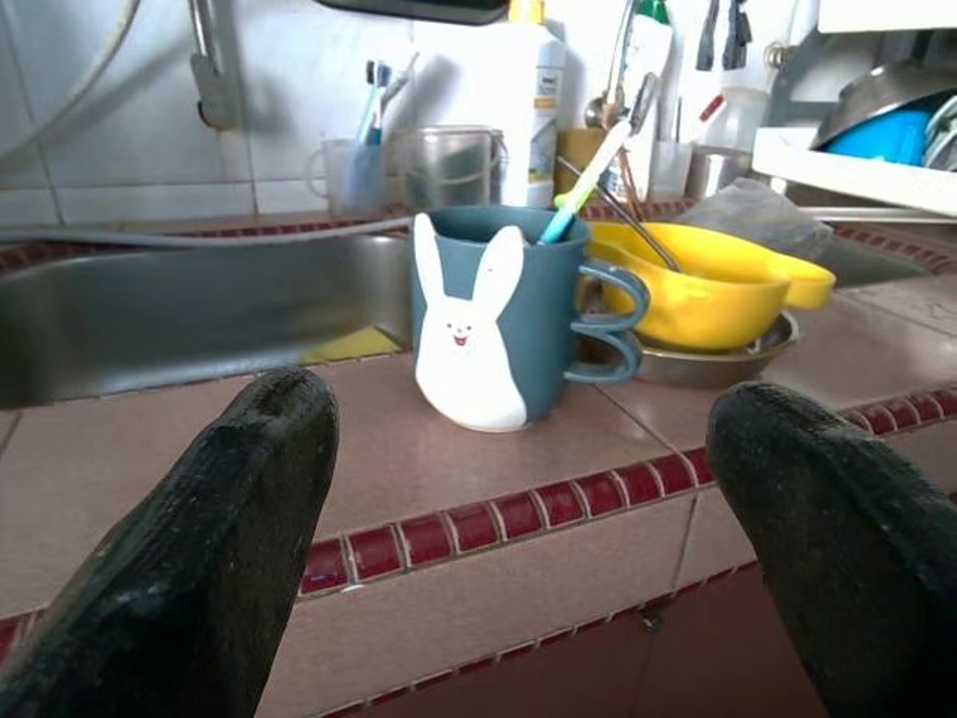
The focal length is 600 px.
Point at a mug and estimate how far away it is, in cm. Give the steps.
Pixel: (497, 320)
Edge pixels: (413, 319), (639, 319)
Size in pixels = 639 - 413 = 226 px
Physical size ≈ 10.0 cm
Depth = focal length × physical size / size in pixels = 600 × 10.0 / 226 = 26.5 cm
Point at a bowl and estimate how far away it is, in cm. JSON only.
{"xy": [891, 86], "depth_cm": 74.7}
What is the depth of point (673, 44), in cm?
77.7
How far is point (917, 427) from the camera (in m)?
0.32
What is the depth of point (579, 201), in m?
0.27
